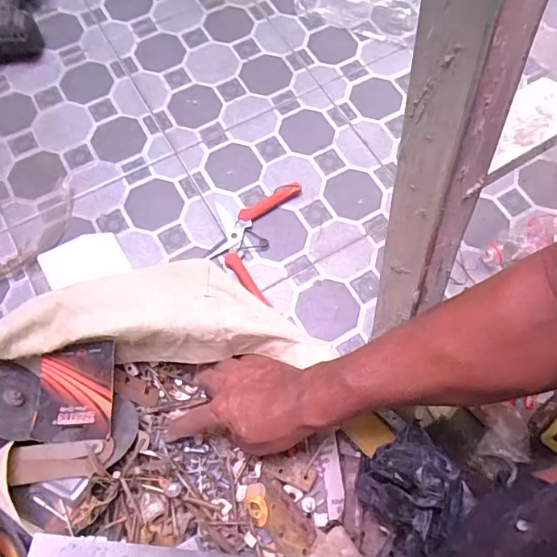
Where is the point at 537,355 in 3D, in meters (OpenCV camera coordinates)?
(0.187, 0.056, 0.340)

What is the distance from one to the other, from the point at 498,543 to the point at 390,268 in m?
0.22

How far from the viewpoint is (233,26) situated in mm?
763

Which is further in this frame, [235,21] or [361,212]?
[235,21]

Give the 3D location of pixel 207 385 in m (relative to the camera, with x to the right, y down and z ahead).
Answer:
(-0.076, 0.114, 0.504)

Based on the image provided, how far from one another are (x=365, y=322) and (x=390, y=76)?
40.3 centimetres

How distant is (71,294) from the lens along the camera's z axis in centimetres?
50.5

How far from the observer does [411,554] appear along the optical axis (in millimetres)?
390

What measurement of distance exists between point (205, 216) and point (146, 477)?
1.098ft

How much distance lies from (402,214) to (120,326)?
0.29 m

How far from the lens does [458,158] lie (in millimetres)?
291

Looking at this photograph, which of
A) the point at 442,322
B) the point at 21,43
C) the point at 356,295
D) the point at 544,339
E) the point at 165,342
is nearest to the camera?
the point at 544,339

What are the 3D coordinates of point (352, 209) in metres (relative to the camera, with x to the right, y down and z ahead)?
(0.102, -0.095, 0.653)

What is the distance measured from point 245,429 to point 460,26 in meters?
0.36

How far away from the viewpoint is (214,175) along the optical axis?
2.203 feet

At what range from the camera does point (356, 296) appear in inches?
23.86

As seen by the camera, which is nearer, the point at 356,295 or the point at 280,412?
the point at 280,412

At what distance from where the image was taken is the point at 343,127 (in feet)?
2.29

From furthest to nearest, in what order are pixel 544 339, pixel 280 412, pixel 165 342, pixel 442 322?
pixel 165 342, pixel 280 412, pixel 442 322, pixel 544 339

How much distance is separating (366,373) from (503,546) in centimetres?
15.1

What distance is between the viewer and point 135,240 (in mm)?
632

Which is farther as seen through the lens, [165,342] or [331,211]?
[331,211]

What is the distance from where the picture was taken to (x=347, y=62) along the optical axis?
74.4cm
